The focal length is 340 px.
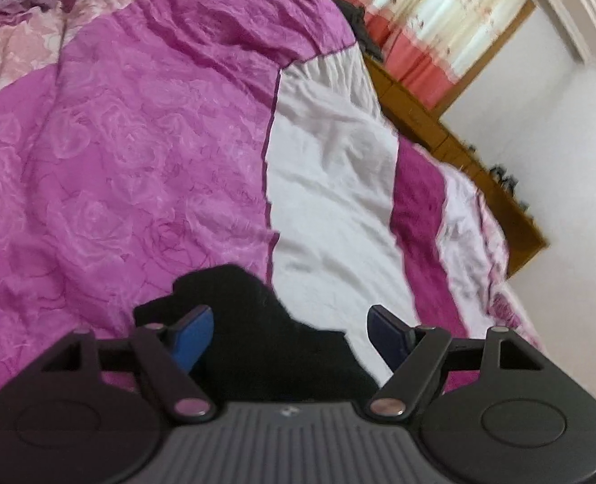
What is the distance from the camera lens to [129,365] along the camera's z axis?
8.5cm

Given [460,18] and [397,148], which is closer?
[397,148]

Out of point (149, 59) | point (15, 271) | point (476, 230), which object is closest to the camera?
point (15, 271)

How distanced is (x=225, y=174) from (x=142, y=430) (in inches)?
16.91

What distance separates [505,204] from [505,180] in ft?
1.039

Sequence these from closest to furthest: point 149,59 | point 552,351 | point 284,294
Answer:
point 284,294 → point 149,59 → point 552,351

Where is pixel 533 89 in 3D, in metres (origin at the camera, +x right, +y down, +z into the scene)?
(2.135, -1.345, 2.224)

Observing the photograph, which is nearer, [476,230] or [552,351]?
[476,230]

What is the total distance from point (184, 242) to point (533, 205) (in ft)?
9.059

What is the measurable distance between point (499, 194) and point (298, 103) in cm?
221.8

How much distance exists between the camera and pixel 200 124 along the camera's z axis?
498mm

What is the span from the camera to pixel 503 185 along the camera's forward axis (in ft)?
7.803

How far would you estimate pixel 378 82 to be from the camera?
7.008ft

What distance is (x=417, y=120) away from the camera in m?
2.282

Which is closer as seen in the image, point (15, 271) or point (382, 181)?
point (15, 271)

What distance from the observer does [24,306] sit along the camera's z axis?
17.0 centimetres

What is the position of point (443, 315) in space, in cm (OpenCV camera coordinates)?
(27.5, 14.2, 58.3)

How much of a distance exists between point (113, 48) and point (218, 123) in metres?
0.240

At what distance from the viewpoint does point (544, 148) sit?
2.219m

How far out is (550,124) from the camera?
220.5cm

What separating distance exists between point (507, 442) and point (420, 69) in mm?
2787

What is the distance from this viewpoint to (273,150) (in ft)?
1.968

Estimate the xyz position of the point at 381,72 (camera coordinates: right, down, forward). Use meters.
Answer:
(0.593, -1.193, 2.098)
